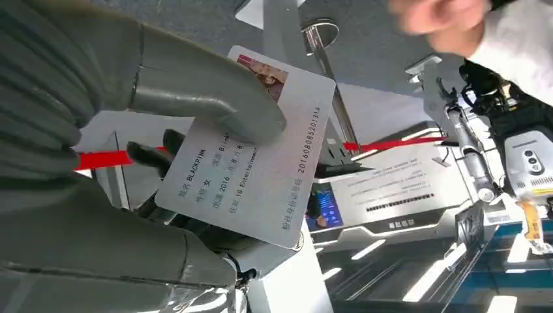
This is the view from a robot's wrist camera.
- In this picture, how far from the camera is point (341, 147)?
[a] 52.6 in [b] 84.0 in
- [a] 52.6 in
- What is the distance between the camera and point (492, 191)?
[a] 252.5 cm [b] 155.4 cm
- [b] 155.4 cm
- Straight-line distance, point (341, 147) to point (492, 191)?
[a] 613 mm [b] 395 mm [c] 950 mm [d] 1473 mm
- [c] 950 mm
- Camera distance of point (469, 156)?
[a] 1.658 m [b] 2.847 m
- [a] 1.658 m
